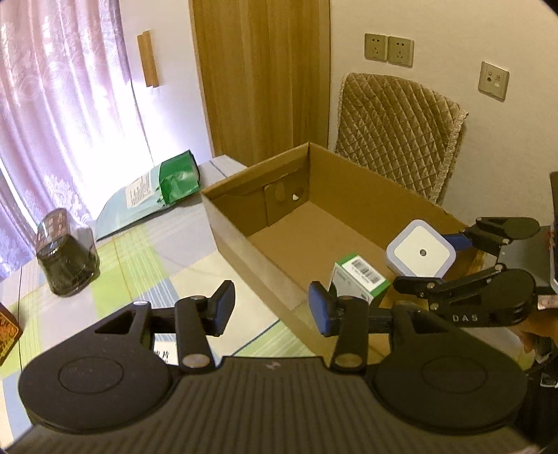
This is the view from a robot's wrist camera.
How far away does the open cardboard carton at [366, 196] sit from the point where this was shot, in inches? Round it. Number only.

15

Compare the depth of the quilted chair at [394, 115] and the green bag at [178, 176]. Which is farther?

quilted chair

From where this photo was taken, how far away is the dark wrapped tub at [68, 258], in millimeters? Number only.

351

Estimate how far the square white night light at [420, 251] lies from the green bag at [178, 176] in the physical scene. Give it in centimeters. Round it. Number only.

46

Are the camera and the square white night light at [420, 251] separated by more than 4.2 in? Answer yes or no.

yes

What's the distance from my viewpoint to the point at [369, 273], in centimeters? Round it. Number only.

24

